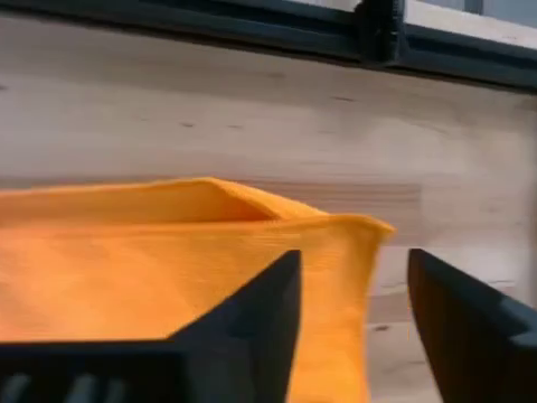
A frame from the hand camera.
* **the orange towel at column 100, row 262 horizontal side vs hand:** left
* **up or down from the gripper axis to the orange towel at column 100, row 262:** down
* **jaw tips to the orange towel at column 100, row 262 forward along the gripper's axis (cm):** 5.1
